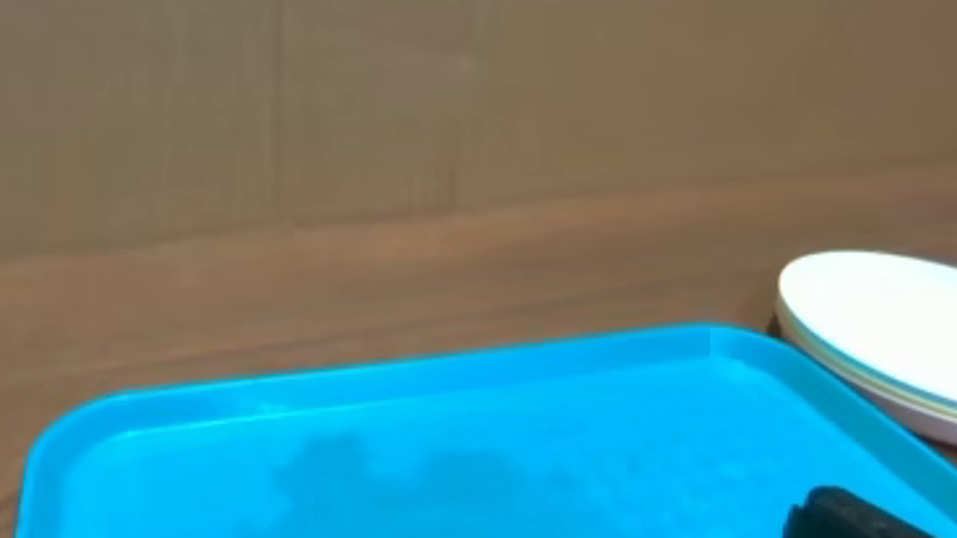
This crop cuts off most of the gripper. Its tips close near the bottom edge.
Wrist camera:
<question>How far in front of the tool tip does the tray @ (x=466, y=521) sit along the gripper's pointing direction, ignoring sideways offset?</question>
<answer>~20.3 centimeters</answer>
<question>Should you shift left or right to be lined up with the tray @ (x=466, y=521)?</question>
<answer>right</answer>
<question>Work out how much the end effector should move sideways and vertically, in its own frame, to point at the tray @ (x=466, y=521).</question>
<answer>right: 3.7 centimeters; down: 20.5 centimeters</answer>
